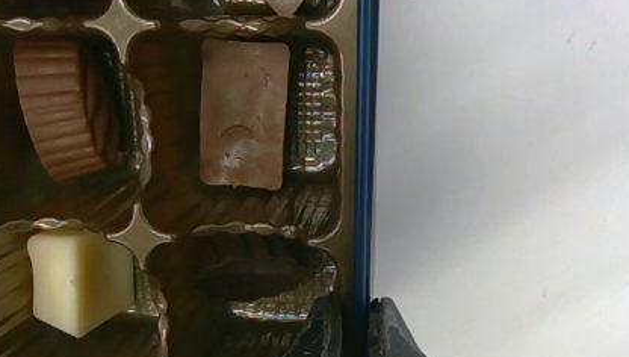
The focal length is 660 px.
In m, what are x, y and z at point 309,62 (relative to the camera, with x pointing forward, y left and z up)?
(0.165, 0.001, 0.028)

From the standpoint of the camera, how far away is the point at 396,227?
0.840 ft

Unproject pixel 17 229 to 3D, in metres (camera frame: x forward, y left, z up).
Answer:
(0.166, 0.073, -0.013)

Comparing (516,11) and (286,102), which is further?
(516,11)

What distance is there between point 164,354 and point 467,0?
167 mm

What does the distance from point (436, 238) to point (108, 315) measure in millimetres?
136

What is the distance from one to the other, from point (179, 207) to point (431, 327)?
0.148 meters

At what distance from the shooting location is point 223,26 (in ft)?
0.522

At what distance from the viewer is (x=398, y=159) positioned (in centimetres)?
25.0

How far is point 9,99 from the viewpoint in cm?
17.3

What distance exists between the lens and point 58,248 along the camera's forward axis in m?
0.167

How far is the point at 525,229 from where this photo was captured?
0.270 metres

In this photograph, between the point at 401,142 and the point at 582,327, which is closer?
the point at 401,142

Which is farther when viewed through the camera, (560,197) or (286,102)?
(560,197)

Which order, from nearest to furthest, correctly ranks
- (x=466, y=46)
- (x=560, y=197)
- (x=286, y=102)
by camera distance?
1. (x=286, y=102)
2. (x=466, y=46)
3. (x=560, y=197)

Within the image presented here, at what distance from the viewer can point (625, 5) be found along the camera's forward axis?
0.261 meters

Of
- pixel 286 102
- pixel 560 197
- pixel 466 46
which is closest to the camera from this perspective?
pixel 286 102

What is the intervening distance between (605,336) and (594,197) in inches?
2.76

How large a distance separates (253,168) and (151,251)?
31mm

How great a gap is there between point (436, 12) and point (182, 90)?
117 mm

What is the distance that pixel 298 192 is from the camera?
168mm

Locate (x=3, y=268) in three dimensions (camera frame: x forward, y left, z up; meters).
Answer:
(0.166, 0.076, -0.023)

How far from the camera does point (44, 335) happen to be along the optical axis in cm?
17.4
